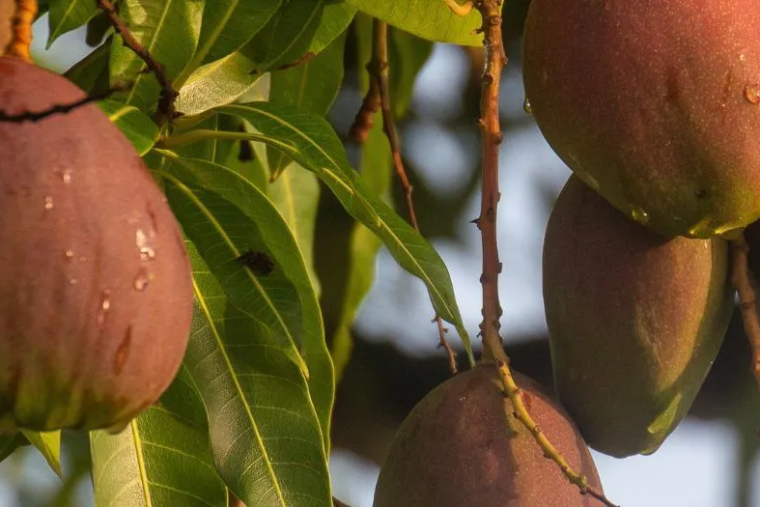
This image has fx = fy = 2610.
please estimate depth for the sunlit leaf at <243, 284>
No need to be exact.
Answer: 0.81 meters
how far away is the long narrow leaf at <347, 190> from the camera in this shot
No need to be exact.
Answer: 0.81 meters
